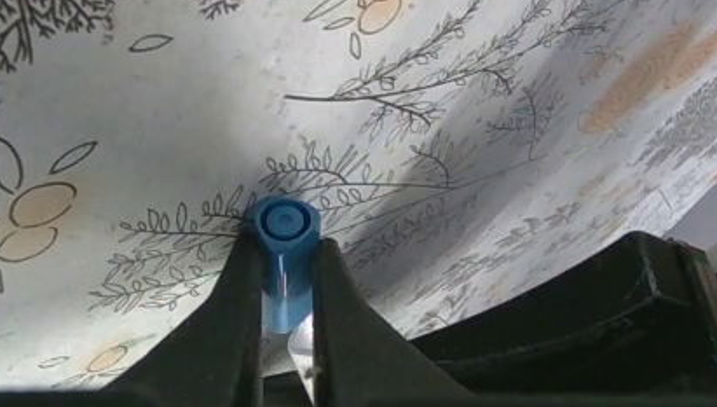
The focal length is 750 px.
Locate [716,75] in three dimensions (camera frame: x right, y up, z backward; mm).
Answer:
(143, 52, -308)

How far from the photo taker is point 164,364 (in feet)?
0.28

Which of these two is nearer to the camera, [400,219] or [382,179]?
[382,179]

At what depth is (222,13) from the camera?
94 mm

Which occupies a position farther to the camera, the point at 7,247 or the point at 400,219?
the point at 400,219

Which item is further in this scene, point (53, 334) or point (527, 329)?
point (527, 329)

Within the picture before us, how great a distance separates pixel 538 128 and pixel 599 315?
0.180 feet

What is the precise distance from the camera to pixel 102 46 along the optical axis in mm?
85

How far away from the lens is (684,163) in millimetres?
420

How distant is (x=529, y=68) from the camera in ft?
0.57

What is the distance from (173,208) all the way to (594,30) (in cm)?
11.5

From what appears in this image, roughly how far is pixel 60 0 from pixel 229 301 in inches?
1.89

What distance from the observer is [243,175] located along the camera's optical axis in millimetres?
129

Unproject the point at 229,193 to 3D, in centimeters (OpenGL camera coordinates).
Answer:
(-2.3, 0.2, -13.0)

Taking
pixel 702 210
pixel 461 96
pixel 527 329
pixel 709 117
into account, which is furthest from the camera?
pixel 702 210

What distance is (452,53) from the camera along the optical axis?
0.14 m

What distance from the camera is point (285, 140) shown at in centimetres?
12.8

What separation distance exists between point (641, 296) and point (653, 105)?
120mm

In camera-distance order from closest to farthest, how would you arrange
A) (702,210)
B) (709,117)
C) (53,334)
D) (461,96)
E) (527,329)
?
(53,334), (461,96), (527,329), (709,117), (702,210)

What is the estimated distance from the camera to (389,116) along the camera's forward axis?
14.7cm

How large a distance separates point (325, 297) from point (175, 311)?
54 millimetres

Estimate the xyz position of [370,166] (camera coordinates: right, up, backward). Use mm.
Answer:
(2, 8, -160)

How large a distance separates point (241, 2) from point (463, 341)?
0.13 m
